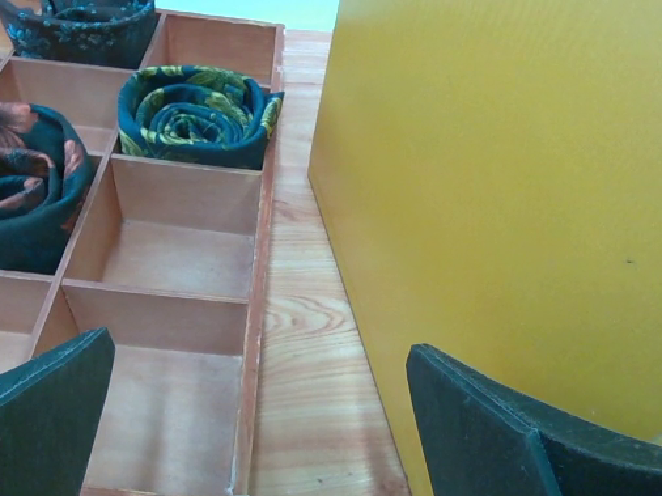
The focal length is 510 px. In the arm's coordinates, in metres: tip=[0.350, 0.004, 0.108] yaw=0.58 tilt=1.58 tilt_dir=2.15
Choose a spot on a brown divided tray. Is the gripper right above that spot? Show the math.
Brown divided tray: at (165, 257)
Going straight down, the gripper lands at: (251, 418)
Offset right in the picture: about -0.051 m
Offset up in the picture: about 0.116 m
Picture right, in the arm's axes = (cos(yaw), sin(yaw)) = (cos(0.58), sin(0.58)) = (0.836, 0.548)
Picture up, in the arm's axes = (-sin(yaw), cos(yaw)) = (-0.548, 0.836)
Move = offset right * picture right + offset up * picture up = -0.051 * (0.836, 0.548) + 0.116 * (-0.548, 0.836) = (-0.106, 0.069) m
Target = tip + move = (0.350, 0.004) + (-0.106, 0.069) = (0.244, 0.073) m
Distance to move = sqrt((-0.106)^2 + 0.069^2) = 0.126 m
Lined up (within 0.02 m)? 0.126 >= 0.02, so no
